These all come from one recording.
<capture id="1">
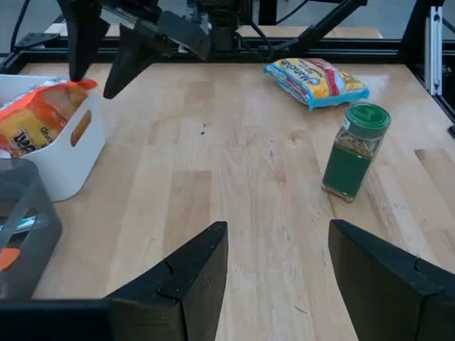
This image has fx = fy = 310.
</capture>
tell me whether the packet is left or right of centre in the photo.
left

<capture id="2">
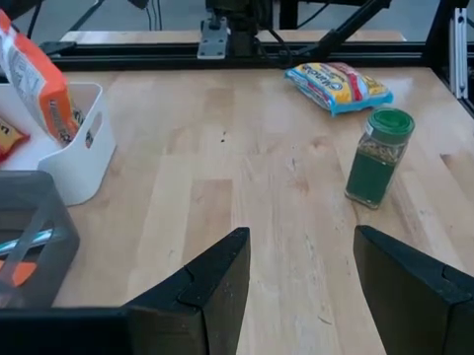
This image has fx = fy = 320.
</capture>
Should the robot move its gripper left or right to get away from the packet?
right

